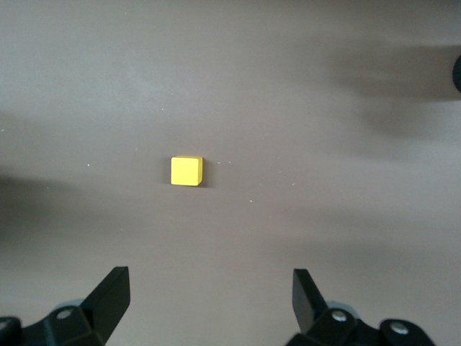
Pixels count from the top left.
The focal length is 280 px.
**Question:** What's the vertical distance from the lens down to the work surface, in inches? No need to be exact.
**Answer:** 21 in

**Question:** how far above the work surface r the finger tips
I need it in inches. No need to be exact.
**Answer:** 15 in

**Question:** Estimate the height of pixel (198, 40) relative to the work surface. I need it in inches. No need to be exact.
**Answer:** 0 in

